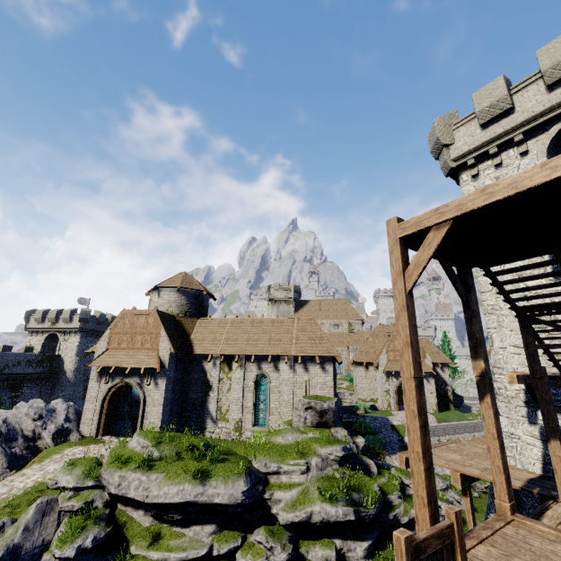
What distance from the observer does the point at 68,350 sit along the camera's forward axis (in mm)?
43004

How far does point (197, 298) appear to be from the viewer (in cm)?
2731

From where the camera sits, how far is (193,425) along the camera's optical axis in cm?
2211

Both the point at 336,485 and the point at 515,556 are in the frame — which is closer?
the point at 515,556

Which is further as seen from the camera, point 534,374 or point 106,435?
point 106,435

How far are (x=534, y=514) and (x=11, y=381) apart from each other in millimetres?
50716

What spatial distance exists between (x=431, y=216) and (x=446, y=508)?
14.8 ft

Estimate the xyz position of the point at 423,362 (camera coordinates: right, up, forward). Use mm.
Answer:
(18171, -10490, 36827)

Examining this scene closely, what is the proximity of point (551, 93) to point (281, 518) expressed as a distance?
22281 mm

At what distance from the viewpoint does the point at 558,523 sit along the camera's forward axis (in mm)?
7202

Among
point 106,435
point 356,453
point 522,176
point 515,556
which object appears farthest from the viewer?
point 106,435

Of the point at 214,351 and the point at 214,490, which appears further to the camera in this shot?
the point at 214,351

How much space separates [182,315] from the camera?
26015 mm

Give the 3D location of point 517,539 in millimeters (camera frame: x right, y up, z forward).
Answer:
(4354, -4766, 5339)

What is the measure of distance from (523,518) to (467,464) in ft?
20.0

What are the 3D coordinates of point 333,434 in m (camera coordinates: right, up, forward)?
(3.28, -9.67, 18.00)

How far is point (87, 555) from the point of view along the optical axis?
38.9 ft

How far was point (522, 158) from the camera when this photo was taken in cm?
1319

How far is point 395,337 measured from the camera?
3829 cm

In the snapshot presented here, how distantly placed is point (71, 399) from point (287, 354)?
37273 mm

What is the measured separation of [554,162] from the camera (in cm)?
407

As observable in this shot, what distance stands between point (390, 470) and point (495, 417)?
16007 mm

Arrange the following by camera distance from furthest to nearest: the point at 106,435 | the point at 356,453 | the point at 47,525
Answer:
the point at 106,435 → the point at 356,453 → the point at 47,525
